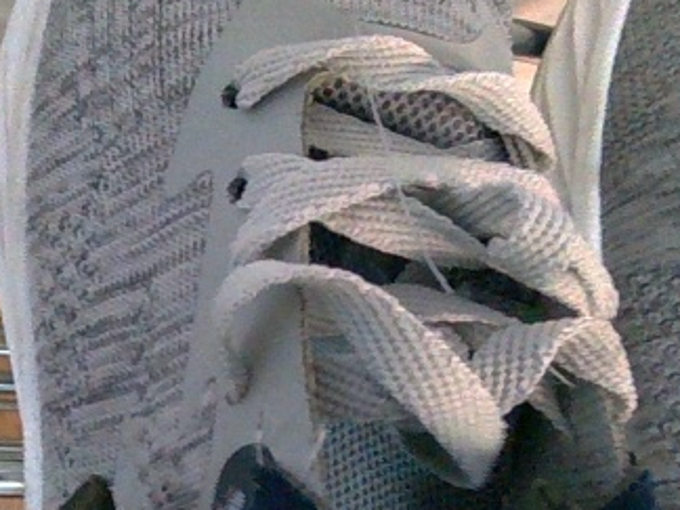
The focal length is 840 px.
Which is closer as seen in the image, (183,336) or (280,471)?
(280,471)

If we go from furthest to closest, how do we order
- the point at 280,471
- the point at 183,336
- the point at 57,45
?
the point at 57,45 → the point at 183,336 → the point at 280,471

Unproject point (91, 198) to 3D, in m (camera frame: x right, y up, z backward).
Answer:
(-0.038, 0.009, -0.127)

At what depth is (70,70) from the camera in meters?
0.131

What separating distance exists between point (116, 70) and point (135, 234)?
0.026m

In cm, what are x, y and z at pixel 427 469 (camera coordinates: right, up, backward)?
(1.0, -2.4, -9.3)

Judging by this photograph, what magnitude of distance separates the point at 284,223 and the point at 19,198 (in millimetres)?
64

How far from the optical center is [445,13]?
13.3 centimetres

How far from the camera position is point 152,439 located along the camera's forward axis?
0.351ft

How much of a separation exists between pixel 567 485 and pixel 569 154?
10.1cm

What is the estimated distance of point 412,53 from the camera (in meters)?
0.114

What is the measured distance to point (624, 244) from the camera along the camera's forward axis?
0.188 meters

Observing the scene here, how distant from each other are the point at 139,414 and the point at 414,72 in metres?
0.058

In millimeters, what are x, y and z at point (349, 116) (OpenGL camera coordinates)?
(1, 17, -109)

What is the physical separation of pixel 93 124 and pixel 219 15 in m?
0.026

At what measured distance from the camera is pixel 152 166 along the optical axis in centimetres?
12.1

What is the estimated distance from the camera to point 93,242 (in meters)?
0.125

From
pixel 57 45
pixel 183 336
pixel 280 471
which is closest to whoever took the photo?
pixel 280 471

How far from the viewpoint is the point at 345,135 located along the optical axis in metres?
0.108

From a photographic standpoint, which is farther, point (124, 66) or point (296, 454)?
point (124, 66)

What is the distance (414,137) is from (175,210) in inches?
1.32

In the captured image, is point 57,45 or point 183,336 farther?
point 57,45

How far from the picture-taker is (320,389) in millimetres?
87
